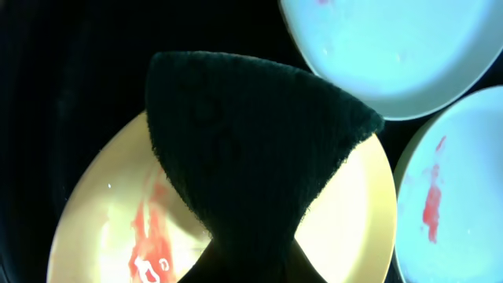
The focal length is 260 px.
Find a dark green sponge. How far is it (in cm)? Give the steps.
Location: (257, 128)
Edges: (186, 203), (287, 66)
Span in pixels = √((287 - 186)² + (203 - 66)²) = 170 px
Real span ≈ 4.0 cm
Distance = focal length · real span / span in pixels = 260 · 4.0 / 170 = 6.1 cm
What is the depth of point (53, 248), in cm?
10.6
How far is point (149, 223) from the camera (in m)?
0.127
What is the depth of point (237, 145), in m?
0.057
